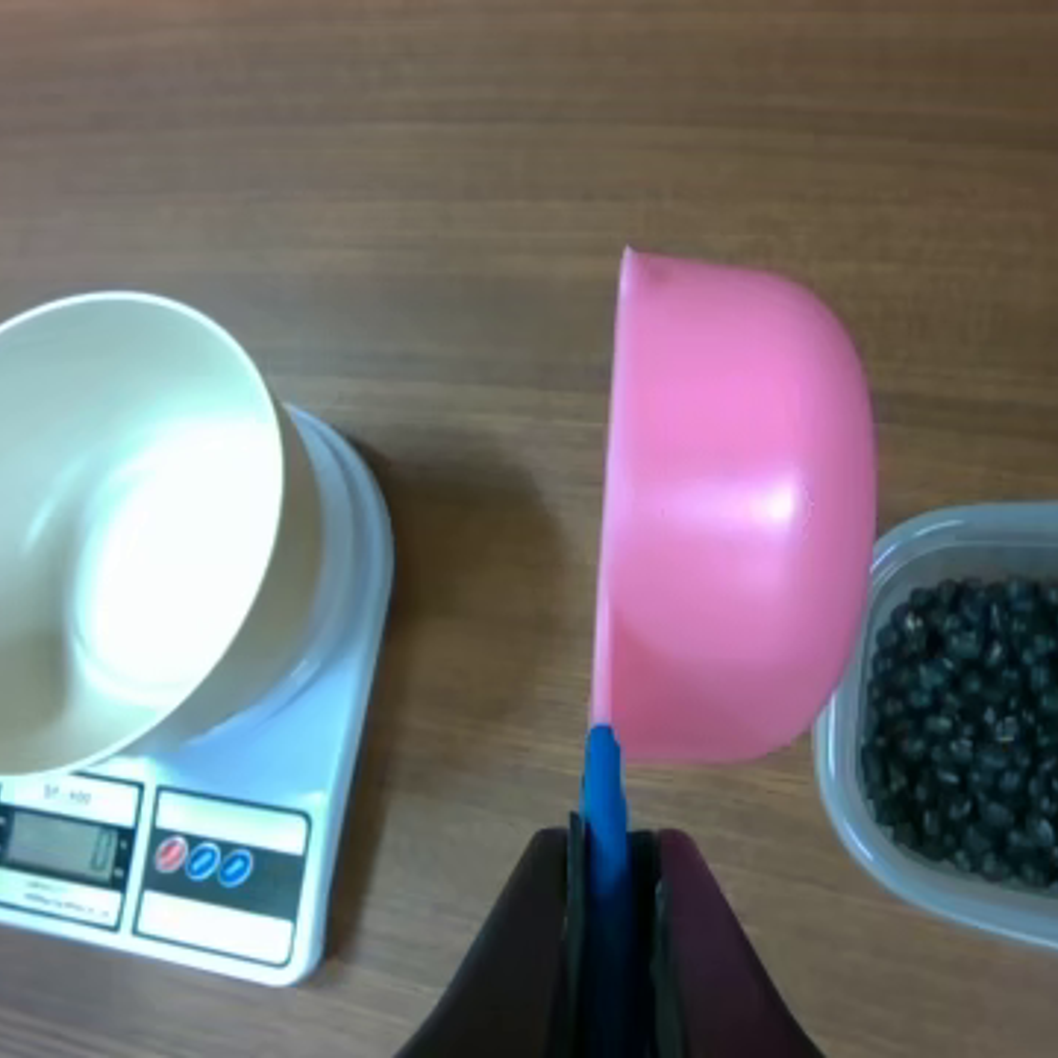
Please work out how wide the pink scoop @ column 739, row 442 is. Measure in mm. Return JSON.
Answer: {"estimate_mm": 31}
I need to know which is nearer the camera, the scale @ column 160, row 856 or the pink scoop @ column 739, row 442. Return JSON.
Answer: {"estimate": "pink scoop"}
What's the length of the vector from the pink scoop @ column 739, row 442 to the scale @ column 160, row 856, in mm? Return JSON.
Answer: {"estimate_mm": 340}
How long is the pink scoop @ column 739, row 442 at its longest point, in mm? Return JSON.
Answer: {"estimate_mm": 59}
